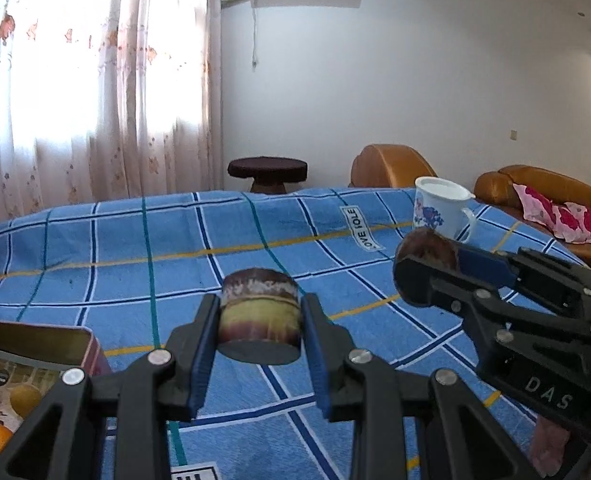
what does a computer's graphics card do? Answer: it handles drawing the images and video that show up on the screen.
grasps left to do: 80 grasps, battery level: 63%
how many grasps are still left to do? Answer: 80 grasps
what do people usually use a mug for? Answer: it's used for drinking things like tea or coffee.
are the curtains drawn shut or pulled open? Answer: drawn shut
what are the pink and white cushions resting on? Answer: the brown leather sofa
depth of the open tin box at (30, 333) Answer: 14.4 centimetres
